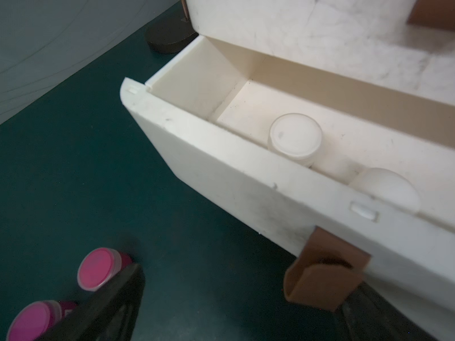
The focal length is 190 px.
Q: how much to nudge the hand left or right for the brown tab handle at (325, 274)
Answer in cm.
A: 3.6 cm right.
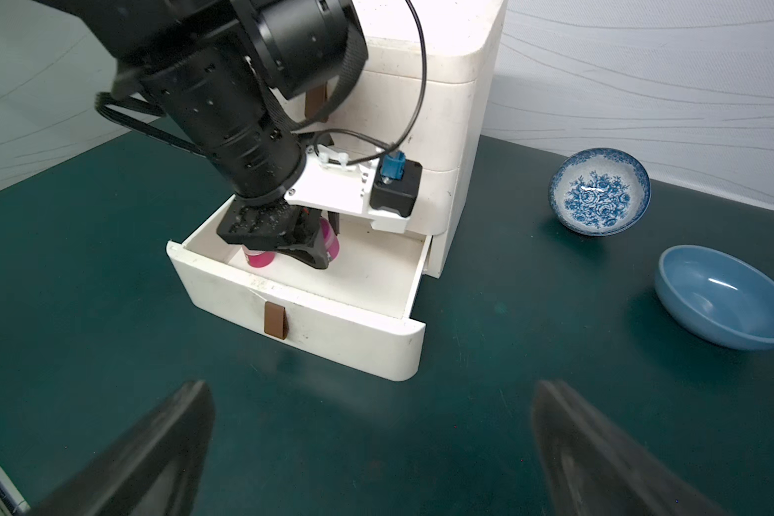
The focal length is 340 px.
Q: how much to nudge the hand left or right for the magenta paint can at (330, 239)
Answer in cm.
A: 3.2 cm left.
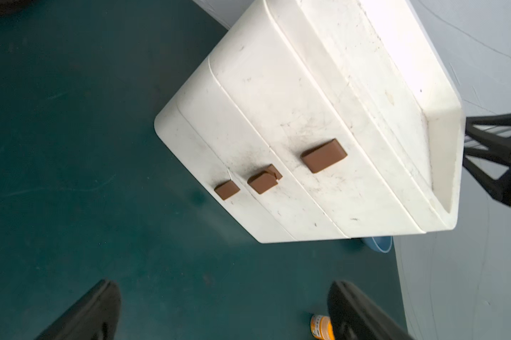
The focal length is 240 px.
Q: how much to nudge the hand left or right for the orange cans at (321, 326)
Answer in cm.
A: 16.0 cm right.
